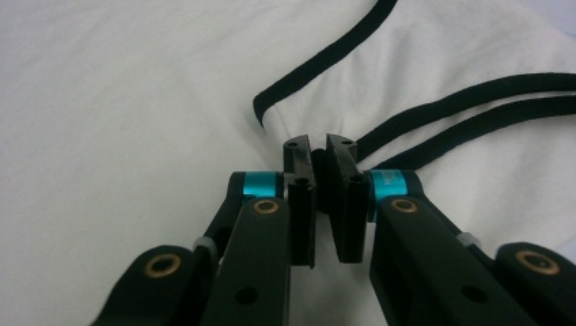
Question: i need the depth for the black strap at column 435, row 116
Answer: 12.8 centimeters

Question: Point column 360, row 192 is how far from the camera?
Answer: 7.5 centimeters

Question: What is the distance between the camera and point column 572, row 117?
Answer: 13.1 centimeters

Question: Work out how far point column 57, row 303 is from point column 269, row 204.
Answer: 7.6 centimeters

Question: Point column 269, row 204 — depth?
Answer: 7.1 centimeters

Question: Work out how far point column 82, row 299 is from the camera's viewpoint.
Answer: 9.0 centimeters

